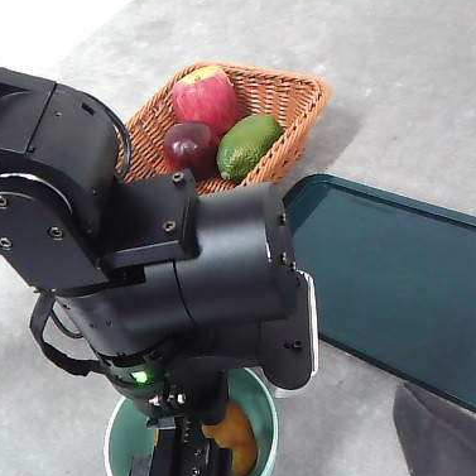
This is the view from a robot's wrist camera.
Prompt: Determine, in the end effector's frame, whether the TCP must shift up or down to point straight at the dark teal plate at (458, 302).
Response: The gripper should go down.

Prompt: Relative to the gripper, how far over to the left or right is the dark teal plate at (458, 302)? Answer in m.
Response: Approximately 0.212 m right.

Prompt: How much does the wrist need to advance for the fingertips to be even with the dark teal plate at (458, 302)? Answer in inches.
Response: Estimated 11.7 in.

